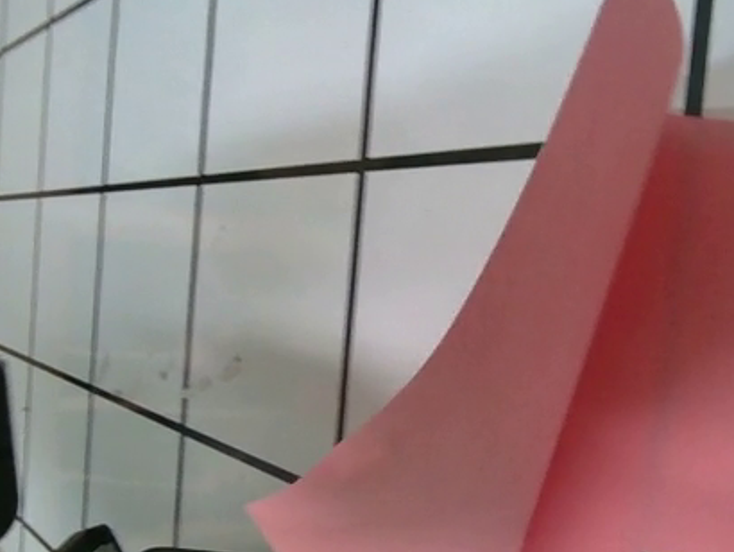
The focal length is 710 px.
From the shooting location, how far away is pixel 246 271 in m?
0.259

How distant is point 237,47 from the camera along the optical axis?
0.274 metres

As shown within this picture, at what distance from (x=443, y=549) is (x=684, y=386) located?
0.186ft

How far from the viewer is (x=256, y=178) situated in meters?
0.257

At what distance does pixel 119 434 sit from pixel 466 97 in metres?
0.241

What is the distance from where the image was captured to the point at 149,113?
1.078 feet

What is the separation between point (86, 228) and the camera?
1.250 feet

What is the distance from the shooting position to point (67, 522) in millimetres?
384

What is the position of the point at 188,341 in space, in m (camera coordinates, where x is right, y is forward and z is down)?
(-0.071, 0.289, 0.027)

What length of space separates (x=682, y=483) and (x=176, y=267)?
22.4 centimetres

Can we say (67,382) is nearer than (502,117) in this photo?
No

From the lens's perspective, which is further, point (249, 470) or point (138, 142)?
point (138, 142)

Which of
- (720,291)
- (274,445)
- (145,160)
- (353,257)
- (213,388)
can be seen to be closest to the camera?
(720,291)

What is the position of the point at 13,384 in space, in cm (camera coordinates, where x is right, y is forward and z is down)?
(-22.8, 46.7, 7.1)

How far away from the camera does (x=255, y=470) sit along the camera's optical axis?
246 mm

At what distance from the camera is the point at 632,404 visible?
0.141m

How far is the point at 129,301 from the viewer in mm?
335

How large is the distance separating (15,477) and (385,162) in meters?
0.123

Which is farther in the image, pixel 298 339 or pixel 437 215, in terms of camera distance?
pixel 298 339

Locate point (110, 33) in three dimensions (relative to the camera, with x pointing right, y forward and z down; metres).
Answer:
(-0.127, 0.370, -0.120)

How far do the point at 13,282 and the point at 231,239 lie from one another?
0.904 ft

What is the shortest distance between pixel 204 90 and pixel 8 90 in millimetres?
284

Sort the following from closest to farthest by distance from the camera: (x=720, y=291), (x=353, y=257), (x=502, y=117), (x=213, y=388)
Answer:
(x=720, y=291) < (x=502, y=117) < (x=353, y=257) < (x=213, y=388)
